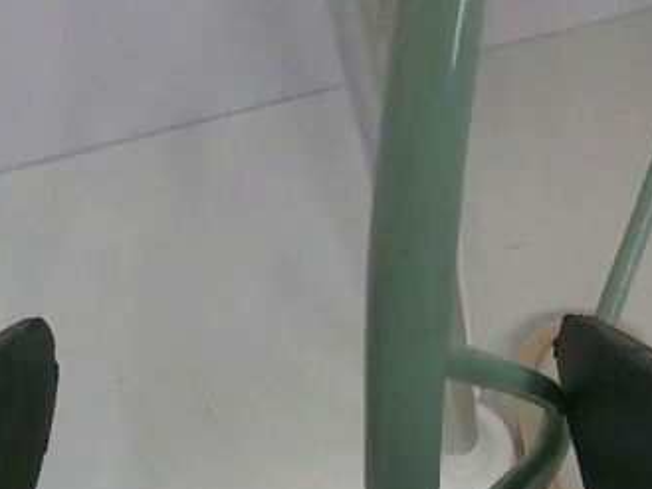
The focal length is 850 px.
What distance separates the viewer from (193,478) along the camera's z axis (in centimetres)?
51.8

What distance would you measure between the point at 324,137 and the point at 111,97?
168 mm

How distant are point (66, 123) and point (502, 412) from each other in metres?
0.408

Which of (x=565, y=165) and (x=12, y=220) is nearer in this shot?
(x=565, y=165)

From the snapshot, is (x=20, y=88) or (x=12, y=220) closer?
(x=20, y=88)

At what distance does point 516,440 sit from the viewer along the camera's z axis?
47.5cm

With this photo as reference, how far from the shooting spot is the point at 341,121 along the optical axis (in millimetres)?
645

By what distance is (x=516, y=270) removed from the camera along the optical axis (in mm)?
534

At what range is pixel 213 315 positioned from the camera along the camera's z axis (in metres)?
0.582

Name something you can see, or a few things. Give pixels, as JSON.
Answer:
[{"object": "green hanger", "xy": [415, 254]}]

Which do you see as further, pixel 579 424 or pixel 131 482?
pixel 131 482

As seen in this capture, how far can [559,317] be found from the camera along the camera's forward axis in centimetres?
51.0

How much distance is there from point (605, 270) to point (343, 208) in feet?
0.598

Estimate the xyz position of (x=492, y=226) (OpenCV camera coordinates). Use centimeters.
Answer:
(10.9, -1.2, 55.8)

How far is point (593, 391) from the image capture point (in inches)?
5.19

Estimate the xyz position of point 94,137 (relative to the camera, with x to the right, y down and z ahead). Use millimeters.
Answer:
(-188, -87, 690)

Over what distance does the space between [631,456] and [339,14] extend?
12.2 cm

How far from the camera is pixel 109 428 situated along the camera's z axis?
0.554 meters
